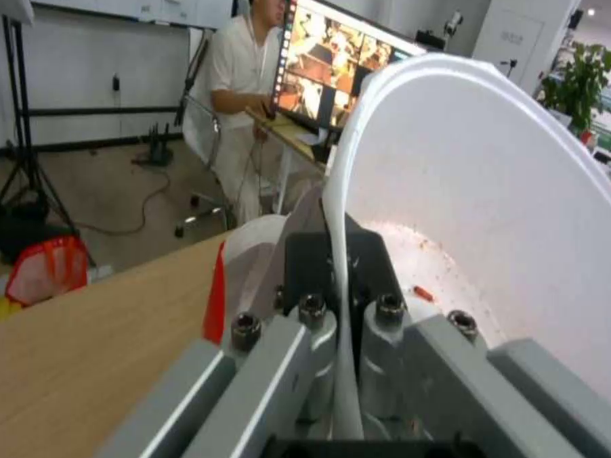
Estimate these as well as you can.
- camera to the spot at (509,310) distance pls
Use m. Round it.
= 0.2
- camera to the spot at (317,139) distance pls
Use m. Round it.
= 1.6
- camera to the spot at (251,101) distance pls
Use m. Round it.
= 1.7
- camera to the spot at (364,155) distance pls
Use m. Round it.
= 0.2
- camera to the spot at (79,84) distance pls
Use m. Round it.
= 2.3
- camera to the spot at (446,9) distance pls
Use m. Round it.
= 5.3
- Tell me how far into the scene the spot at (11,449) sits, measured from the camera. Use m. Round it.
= 0.4
